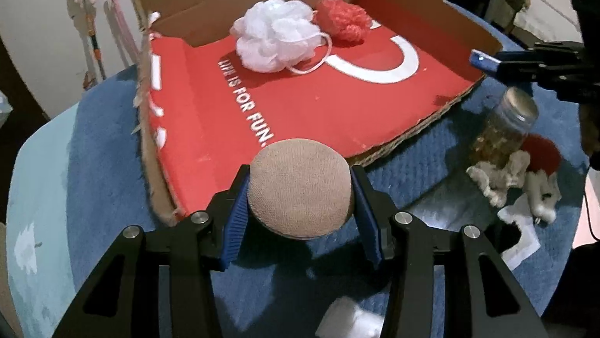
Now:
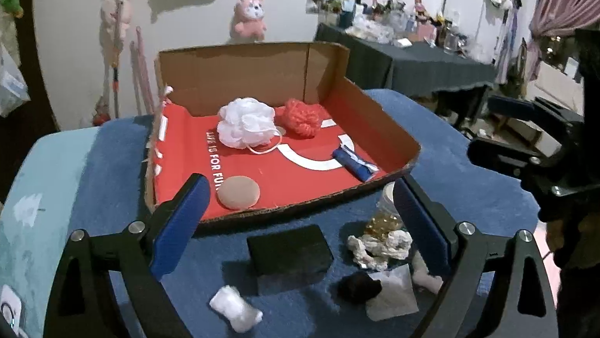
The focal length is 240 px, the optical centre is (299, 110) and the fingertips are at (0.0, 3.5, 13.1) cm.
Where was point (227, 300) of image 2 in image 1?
[346, 322]
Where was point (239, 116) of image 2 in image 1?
[266, 24]
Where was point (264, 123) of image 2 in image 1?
[305, 28]
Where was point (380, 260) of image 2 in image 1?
[501, 194]
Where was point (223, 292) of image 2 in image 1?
[335, 311]
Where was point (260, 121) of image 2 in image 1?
[300, 25]
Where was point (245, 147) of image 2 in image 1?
[283, 68]
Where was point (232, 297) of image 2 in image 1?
[353, 315]
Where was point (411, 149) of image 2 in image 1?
[489, 47]
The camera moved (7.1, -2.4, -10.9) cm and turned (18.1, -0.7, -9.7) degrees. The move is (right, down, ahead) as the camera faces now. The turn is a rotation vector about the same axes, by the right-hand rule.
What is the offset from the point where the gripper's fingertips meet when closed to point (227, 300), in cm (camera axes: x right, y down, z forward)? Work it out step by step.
Match in image 1: (346, 322)
Lens distortion: too large to triangulate
Depth ≈ 15.8 cm
Right of the camera ≈ -6.6 cm
Down from the camera ≈ 17.1 cm
From the fingertips = (right, down, depth) - fingertips = (-6.6, 17.1, 15.8) - (0.0, 3.5, 13.1) = (-6.6, 13.6, 2.7) cm
Between the fingers? no
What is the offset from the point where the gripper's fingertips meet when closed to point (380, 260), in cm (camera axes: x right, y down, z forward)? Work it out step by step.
Match in image 1: (501, 194)
Lens distortion: too large to triangulate
Depth ≈ 21.8 cm
Right of the camera ≈ 8.9 cm
Down from the camera ≈ 16.8 cm
From the fingertips = (right, down, depth) - fingertips = (8.9, 16.8, 21.8) - (0.0, 3.5, 13.1) = (8.9, 13.3, 8.7) cm
Between the fingers? no
